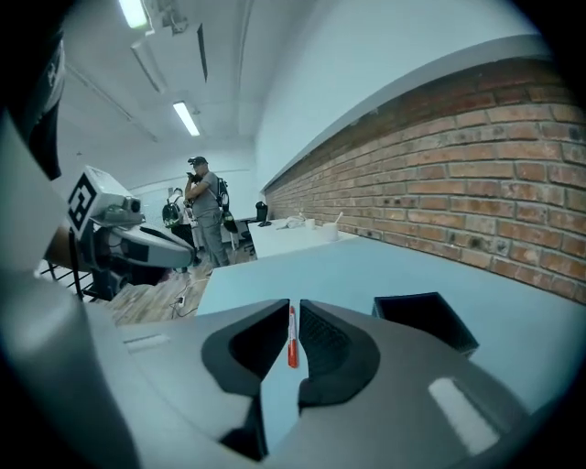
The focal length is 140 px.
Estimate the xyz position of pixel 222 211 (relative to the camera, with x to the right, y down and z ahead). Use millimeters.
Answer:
(-957, -286, 1685)

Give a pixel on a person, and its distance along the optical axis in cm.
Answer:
(203,215), 152.7 cm

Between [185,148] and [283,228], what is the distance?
12.736ft

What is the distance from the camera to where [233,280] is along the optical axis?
0.42 metres

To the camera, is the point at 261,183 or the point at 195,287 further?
the point at 261,183

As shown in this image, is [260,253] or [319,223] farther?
[319,223]

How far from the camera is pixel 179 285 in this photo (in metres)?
1.77

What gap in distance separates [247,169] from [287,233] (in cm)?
338.6

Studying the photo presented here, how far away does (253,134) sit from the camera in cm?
327.4

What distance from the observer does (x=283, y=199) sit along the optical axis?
209.9 centimetres

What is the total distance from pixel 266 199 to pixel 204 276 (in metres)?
2.32

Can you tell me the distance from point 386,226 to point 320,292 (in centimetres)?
48.8

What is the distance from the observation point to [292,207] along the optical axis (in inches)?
69.71

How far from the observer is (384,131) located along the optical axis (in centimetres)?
48.1

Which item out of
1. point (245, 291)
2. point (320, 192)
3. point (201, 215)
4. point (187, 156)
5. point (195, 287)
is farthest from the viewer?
point (187, 156)

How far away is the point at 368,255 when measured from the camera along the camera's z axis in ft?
1.66

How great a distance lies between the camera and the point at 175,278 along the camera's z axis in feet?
6.61

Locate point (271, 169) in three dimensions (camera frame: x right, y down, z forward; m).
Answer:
(-0.376, -0.969, 2.006)
